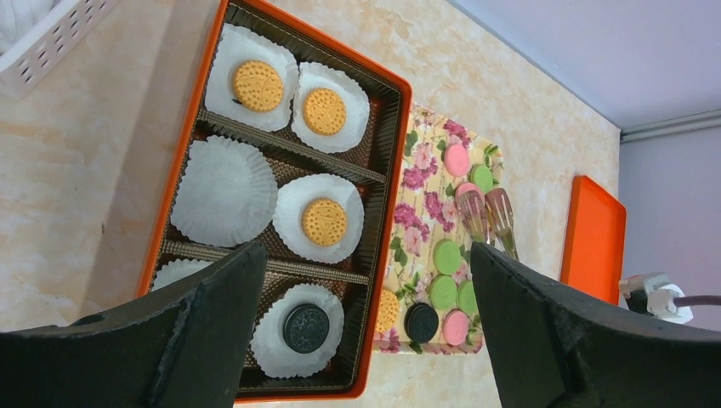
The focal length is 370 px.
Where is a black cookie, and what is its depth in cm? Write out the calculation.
Position in the image: (306, 326)
Edges: (295, 350), (317, 306)
Apparent size = √((317 − 295)² + (350 − 306)²) = 49 px
Actual size ≈ 4.5 cm
Depth = focal length × actual size ÷ apparent size = 370 × 4.5 ÷ 49 = 34.0 cm
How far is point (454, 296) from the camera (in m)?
0.475
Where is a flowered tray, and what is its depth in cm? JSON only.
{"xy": [427, 221], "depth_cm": 46.5}
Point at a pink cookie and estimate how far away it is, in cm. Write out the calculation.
Position in the image: (457, 319)
Edges: (455, 310), (455, 345)
Apparent size = 345 − 310 = 35 px
Actual size ≈ 4.5 cm
Depth = focal length × actual size ÷ apparent size = 370 × 4.5 ÷ 35 = 47.6 cm
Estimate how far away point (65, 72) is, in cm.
27.4
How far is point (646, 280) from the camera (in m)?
0.313
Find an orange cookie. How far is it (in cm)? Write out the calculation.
Position in the image: (256, 78)
Edges: (258, 61), (258, 111)
Apparent size = 111 − 61 = 50 px
Actual size ≈ 4.7 cm
Depth = focal length × actual size ÷ apparent size = 370 × 4.7 ÷ 50 = 34.8 cm
